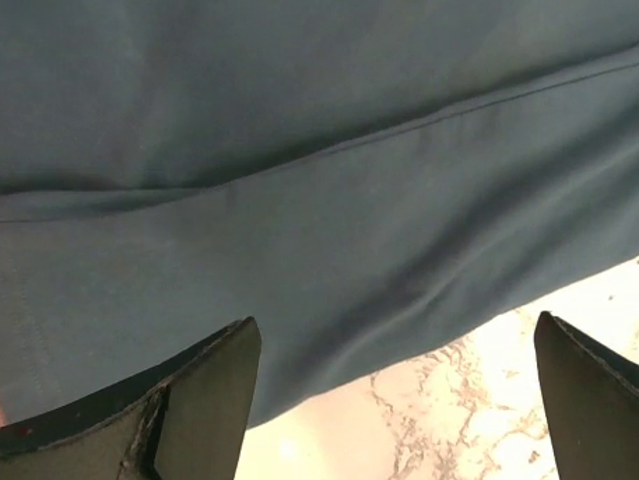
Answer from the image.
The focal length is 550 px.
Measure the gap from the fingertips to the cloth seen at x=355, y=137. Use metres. 0.103
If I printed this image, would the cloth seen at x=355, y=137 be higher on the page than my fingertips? yes
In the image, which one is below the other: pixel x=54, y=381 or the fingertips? pixel x=54, y=381
